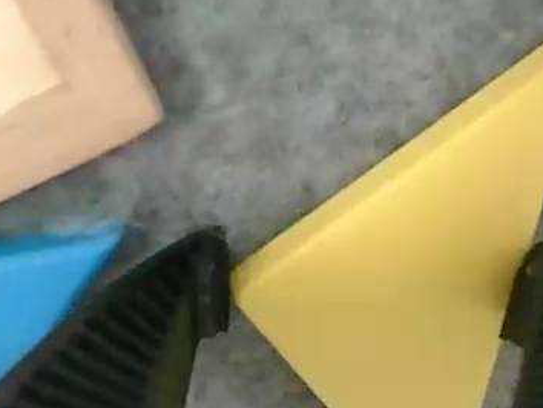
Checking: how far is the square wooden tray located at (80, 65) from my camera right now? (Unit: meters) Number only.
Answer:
0.096
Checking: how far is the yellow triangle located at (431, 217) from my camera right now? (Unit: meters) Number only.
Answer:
0.115
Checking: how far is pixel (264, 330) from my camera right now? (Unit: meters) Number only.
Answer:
0.119
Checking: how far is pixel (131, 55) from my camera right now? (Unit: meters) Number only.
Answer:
0.098
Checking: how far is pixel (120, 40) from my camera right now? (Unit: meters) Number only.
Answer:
0.096
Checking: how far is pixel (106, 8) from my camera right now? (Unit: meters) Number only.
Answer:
0.095
